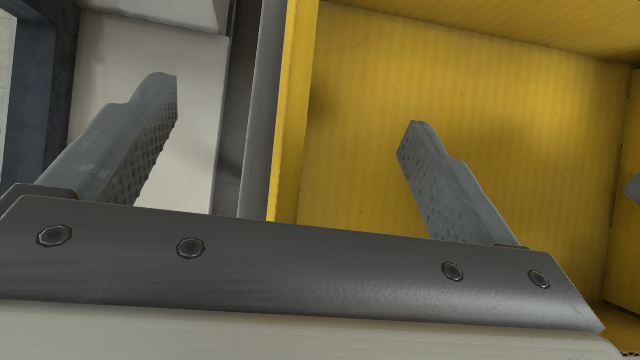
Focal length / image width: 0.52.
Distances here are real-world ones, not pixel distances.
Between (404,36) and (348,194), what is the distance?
4.07 inches

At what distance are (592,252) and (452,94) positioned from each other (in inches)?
6.25

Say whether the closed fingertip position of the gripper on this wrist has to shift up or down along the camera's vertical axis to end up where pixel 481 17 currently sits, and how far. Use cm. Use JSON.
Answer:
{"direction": "up", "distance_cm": 6.8}

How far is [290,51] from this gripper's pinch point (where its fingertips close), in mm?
28

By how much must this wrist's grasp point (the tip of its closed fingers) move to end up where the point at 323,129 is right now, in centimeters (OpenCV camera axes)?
(1.2, -0.3, 5.2)

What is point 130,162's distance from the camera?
94 mm

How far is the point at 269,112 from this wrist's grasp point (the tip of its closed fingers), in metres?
0.053

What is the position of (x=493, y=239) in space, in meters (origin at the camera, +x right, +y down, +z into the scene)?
(0.051, 0.017, 0.099)

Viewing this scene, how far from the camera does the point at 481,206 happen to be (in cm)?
11.1

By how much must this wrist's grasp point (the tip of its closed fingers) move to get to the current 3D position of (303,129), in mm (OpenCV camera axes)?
(3, 7, -14)

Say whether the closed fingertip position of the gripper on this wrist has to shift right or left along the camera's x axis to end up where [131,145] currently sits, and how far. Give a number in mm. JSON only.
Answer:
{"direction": "left", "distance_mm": 43}

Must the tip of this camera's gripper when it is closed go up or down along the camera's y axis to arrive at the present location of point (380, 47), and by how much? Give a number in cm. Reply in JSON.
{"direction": "up", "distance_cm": 5.4}

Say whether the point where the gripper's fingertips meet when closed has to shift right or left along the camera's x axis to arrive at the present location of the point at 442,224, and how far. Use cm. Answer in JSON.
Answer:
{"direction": "right", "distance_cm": 5.3}

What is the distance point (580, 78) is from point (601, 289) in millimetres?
154

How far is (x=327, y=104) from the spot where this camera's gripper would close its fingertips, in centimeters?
5.6

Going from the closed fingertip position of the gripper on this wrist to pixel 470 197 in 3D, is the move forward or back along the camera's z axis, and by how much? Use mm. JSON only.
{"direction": "back", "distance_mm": 36}

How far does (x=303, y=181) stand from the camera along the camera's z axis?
0.659 ft

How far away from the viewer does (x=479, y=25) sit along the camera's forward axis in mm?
208

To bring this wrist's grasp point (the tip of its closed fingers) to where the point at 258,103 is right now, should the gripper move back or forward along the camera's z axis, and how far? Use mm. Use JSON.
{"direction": "forward", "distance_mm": 46}

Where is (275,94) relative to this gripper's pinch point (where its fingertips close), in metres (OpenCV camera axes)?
(-0.016, -0.023, 0.048)
